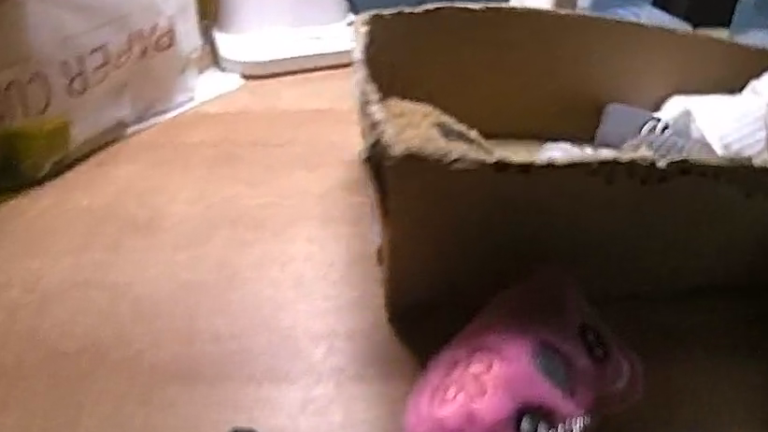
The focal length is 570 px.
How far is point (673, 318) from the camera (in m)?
0.205
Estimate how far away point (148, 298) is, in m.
0.183
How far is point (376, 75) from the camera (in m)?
0.243
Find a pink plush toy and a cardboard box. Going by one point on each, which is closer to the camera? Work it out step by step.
Pink plush toy: at (502, 413), depth ~ 13.4 cm
Cardboard box: at (465, 93), depth ~ 26.2 cm
Depths: 13.4 < 26.2
Closer: pink plush toy
